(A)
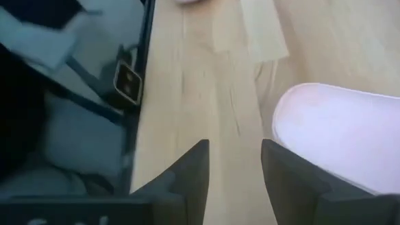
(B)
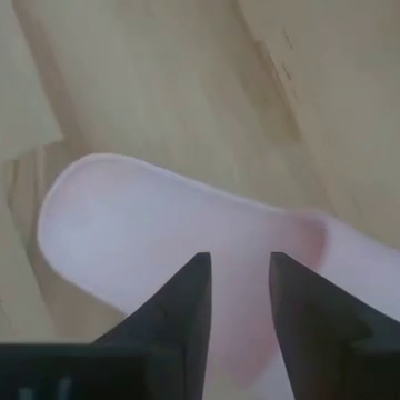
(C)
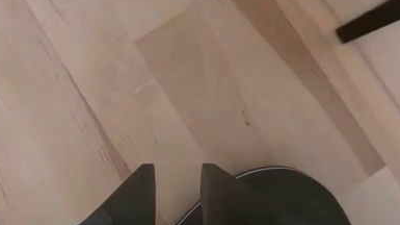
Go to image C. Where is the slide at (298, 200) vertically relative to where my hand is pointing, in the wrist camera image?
Should be 5.4 cm down.
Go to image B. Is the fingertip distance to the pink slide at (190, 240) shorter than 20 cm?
yep
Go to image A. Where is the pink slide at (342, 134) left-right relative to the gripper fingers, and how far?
About 10.5 cm right, I think.
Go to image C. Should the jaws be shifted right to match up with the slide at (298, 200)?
yep
